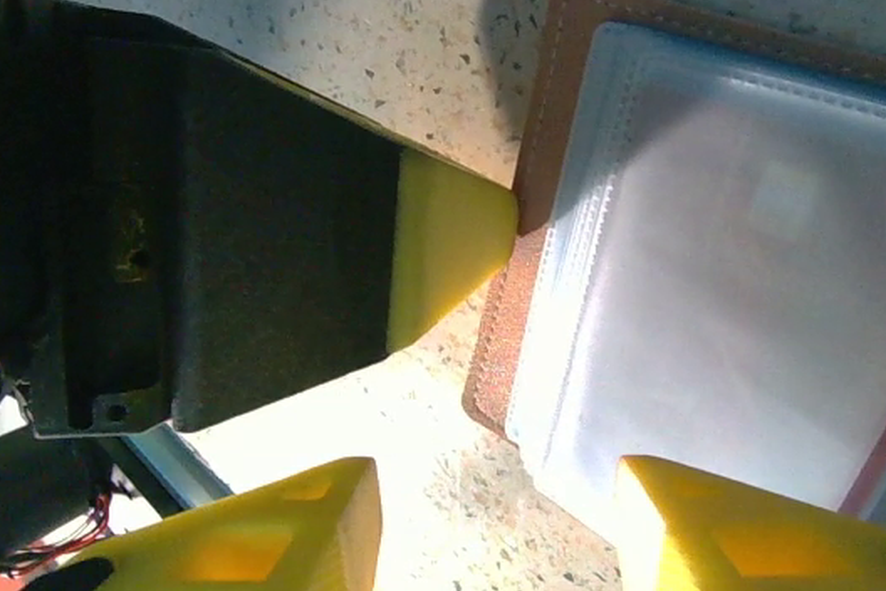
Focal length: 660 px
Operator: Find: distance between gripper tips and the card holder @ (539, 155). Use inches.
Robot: 2.6 in away.
